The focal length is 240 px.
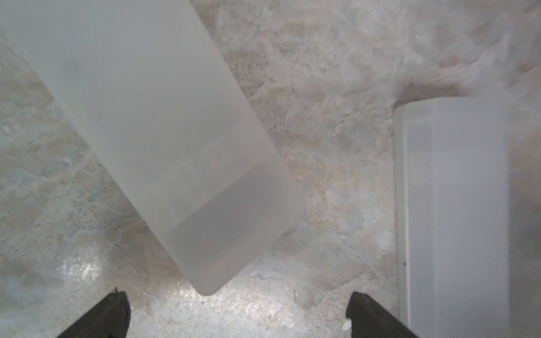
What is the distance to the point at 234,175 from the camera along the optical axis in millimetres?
109

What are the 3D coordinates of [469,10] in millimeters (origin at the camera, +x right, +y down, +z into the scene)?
(143, -109, 191)

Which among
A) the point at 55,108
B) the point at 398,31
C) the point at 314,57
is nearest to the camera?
the point at 55,108

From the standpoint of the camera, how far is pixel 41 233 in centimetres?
9.8

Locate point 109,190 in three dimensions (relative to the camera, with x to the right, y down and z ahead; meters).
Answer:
(-0.079, 0.010, 0.108)

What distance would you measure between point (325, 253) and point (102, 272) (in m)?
0.125

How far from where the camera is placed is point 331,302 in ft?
0.523

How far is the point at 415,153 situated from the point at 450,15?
0.096 m

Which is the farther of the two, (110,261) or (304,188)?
(304,188)

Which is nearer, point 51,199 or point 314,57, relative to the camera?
point 51,199

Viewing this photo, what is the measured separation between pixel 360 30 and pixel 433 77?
0.066 m

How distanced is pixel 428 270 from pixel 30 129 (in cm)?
25.3

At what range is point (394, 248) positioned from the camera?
176mm

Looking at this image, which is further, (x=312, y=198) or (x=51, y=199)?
(x=312, y=198)

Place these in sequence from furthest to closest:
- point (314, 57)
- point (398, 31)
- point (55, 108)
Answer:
1. point (398, 31)
2. point (314, 57)
3. point (55, 108)

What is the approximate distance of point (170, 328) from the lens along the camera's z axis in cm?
12.2

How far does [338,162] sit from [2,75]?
0.175m

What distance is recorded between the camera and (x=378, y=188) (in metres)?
0.169

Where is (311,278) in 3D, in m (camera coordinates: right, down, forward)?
(0.024, 0.063, 0.153)

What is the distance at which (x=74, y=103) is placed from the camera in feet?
0.320

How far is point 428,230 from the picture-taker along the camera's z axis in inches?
7.36

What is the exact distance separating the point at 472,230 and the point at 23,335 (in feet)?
0.935

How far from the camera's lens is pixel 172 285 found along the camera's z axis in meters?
0.122
